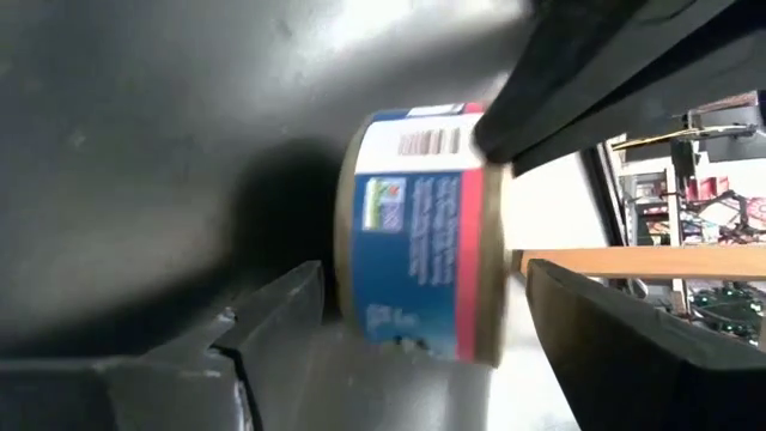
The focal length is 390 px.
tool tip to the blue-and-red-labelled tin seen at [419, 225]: 2.1 centimetres
